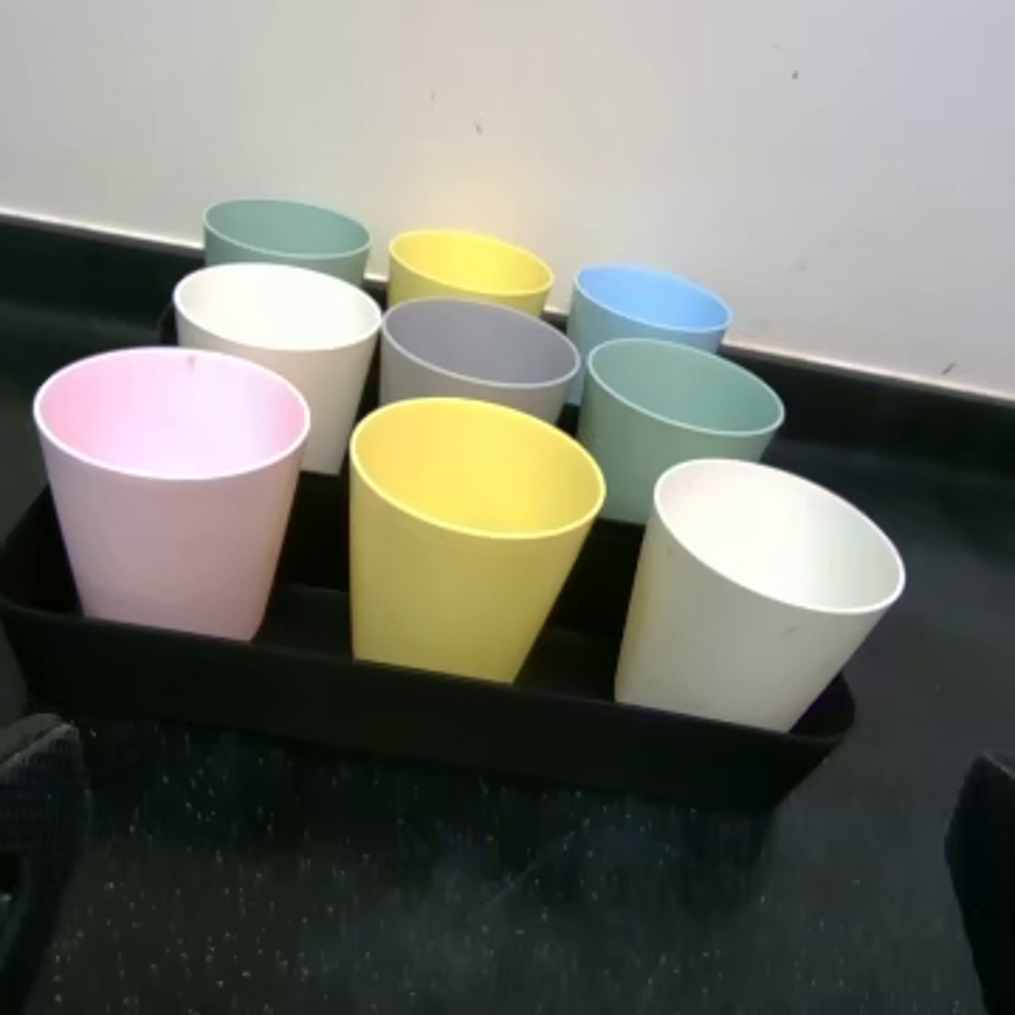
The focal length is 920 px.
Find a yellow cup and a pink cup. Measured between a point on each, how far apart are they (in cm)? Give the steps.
Yellow cup: at (475, 480), depth ≈ 31.2 cm
Pink cup: at (173, 424), depth ≈ 29.8 cm
Difference in the image plane ≈ 10.0 cm
Depth difference = 31.2 - 29.8 = 1.4 cm
Straight-line distance = √(difference in the image plane² + depth difference²) = √(10.0² + 1.4²) = 10.1 cm
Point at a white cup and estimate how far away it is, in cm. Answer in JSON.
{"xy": [793, 610], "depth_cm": 24.2}
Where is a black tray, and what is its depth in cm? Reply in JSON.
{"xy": [286, 686], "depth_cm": 26.7}
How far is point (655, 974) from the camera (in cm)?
24.4
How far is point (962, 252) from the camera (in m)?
0.500
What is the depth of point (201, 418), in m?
0.298
